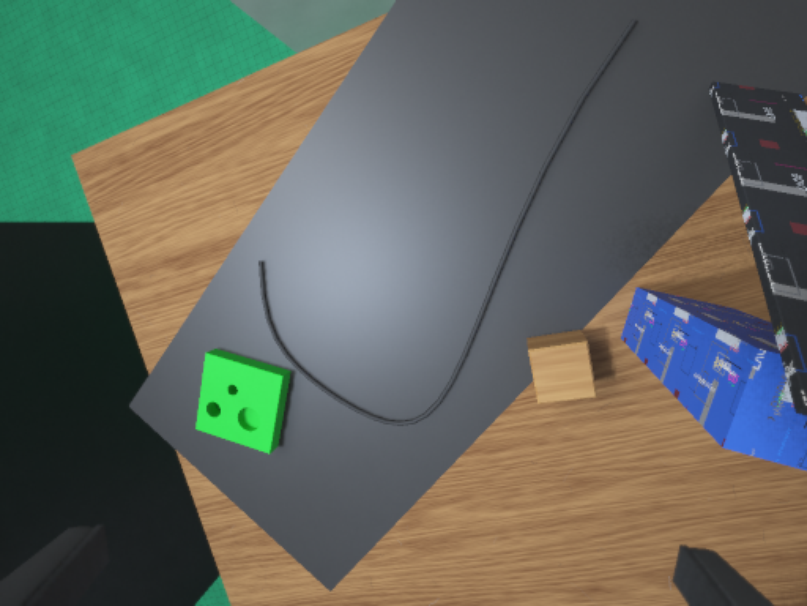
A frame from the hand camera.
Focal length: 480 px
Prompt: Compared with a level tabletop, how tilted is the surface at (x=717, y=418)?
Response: Roughly 90 deg.

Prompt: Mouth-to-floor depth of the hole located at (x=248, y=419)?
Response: Roughly 0.8 cm.

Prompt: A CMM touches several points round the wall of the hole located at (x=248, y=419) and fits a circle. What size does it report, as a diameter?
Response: Roughly 2.2 cm.

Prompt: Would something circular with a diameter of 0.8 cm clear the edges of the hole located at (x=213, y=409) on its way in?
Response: Yes.

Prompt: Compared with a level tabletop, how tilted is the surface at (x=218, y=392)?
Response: Roughly 0 deg.

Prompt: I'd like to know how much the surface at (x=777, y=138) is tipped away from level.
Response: Roughly 53 deg.

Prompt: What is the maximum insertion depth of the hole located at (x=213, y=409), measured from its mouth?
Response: Roughly 1.3 cm.

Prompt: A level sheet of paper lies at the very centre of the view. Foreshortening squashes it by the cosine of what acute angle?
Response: Roughly 16 deg.

